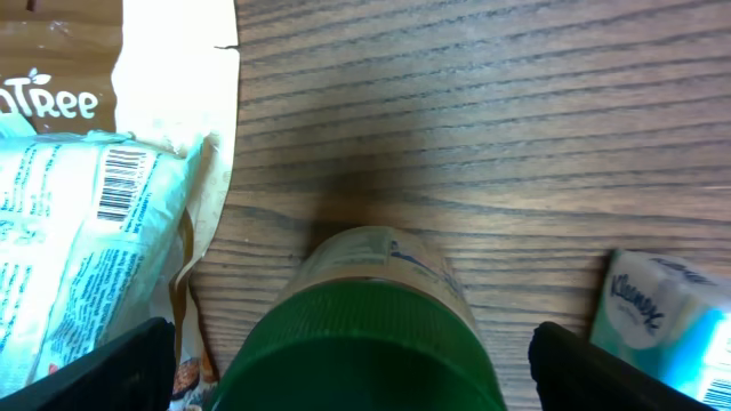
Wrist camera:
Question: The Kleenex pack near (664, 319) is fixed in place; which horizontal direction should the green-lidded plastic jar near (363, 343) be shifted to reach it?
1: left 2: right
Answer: 2: right

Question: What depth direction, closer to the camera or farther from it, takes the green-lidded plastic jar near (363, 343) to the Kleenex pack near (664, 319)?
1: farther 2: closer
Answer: 1: farther

